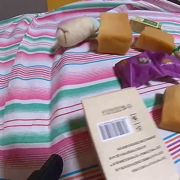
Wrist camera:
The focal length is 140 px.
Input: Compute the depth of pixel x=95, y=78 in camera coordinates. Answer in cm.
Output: 20.5 centimeters
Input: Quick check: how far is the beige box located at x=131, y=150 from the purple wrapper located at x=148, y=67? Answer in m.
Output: 0.119 meters
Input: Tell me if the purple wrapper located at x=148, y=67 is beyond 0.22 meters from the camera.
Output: no
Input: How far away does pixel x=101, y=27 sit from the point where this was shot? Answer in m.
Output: 0.226 meters
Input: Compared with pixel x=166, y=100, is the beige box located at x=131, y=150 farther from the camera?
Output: no
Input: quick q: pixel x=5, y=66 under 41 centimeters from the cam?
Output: yes
